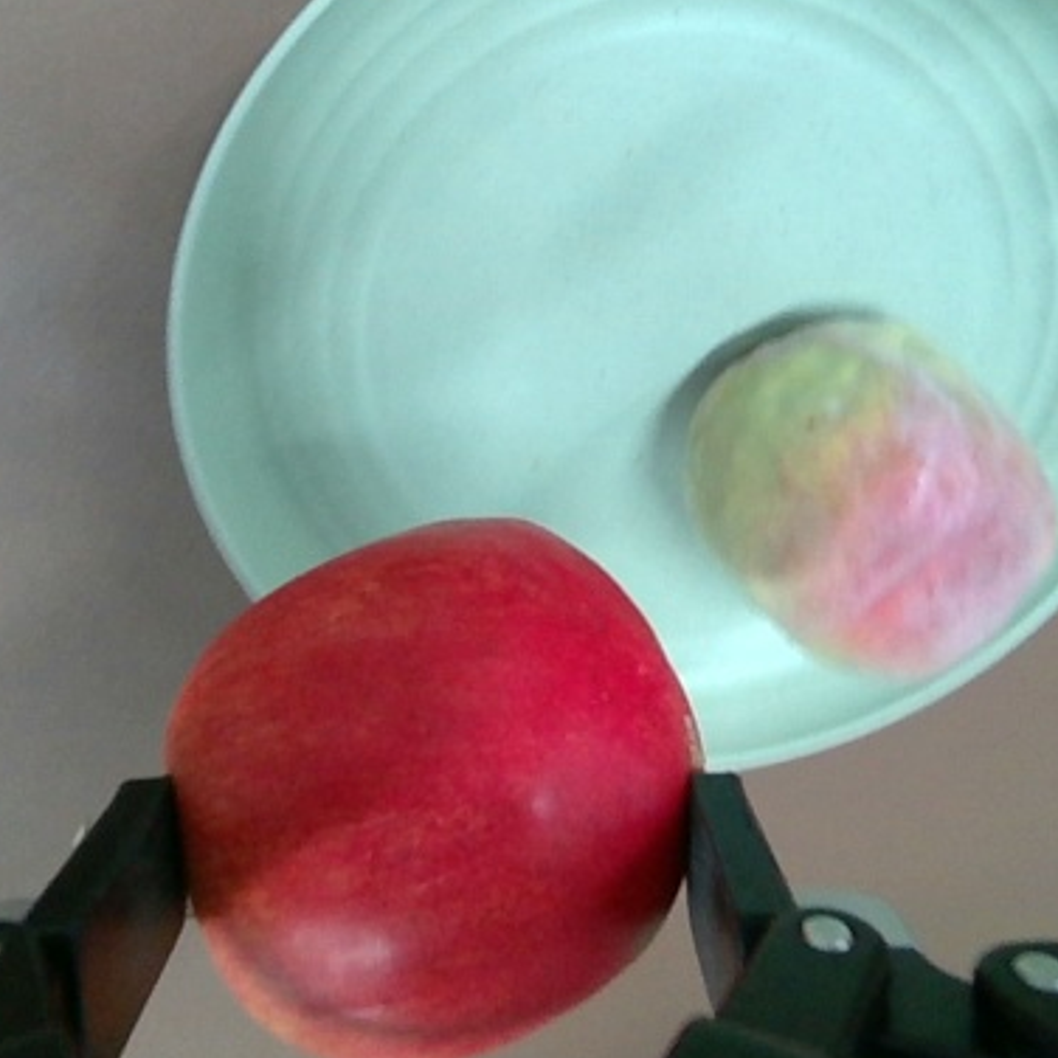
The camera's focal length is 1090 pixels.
In OpenGL-style texture coordinates with v = 0 at the bottom of the image, which has the smaller v, the apple or the yellow-green fruit at <873, 491>?
(A) the yellow-green fruit
(B) the apple
(B)
If a robot wrongly reported which side of the yellow-green fruit at <873, 491> the apple is on, what did it report, left or right?
(A) right
(B) left
(A)
The arm sets a ruler down so it separates the apple from the yellow-green fruit at <873, 491>. Which side of the ruler is the apple on in the image, left or right?
(A) left
(B) right
(A)
If this image loads line by line from the top down, which of the apple or the yellow-green fruit at <873, 491> appears on screen first?
(A) the apple
(B) the yellow-green fruit
(B)
